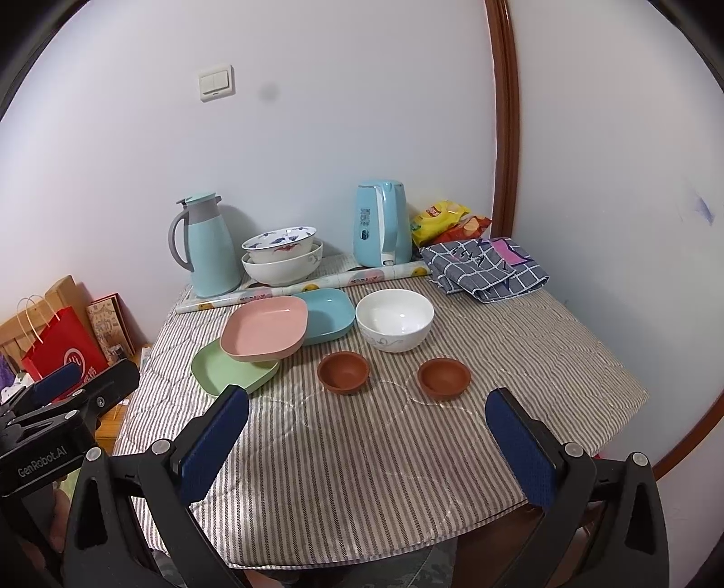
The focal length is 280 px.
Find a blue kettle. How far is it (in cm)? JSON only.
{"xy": [383, 226], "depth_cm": 59.6}
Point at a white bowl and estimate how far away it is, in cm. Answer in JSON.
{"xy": [395, 319], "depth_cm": 47.8}
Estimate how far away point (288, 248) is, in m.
0.555
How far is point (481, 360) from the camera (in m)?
0.415
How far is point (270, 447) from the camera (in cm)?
30.1
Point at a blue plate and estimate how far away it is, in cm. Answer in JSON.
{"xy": [331, 315], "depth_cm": 51.5}
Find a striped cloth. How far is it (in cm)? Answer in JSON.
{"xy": [362, 452], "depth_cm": 29.8}
